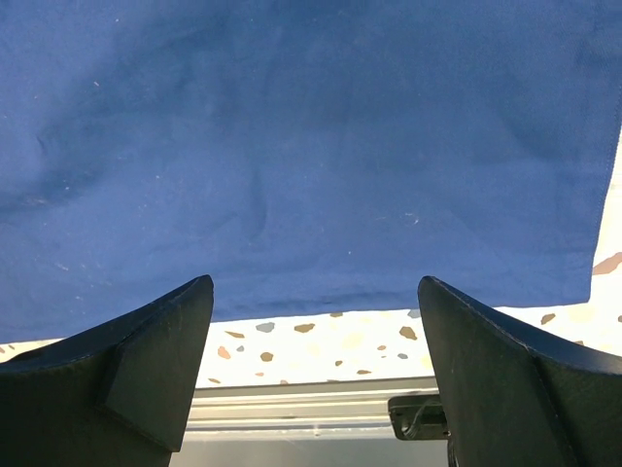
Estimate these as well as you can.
### I'd like the distance from the camera to point <555, 250>.
A: 0.204 m B: 0.124 m
A

### checking depth order, point <434, 293> or point <11, 183> nearer the camera?
A: point <434, 293> B: point <11, 183>
A

### What distance separates point <11, 183> from point <330, 86>?
A: 0.378 m B: 0.742 m C: 0.192 m
C

### which one is more distant point <330, 86> or point <237, 195>
A: point <237, 195> B: point <330, 86>
A

### What's the z-distance of point <85, 414> from the camera?
A: 0.132 m B: 0.069 m
B

### What distance is point <153, 343> from the camera at?
A: 0.096 m B: 0.047 m C: 0.068 m D: 0.138 m
A

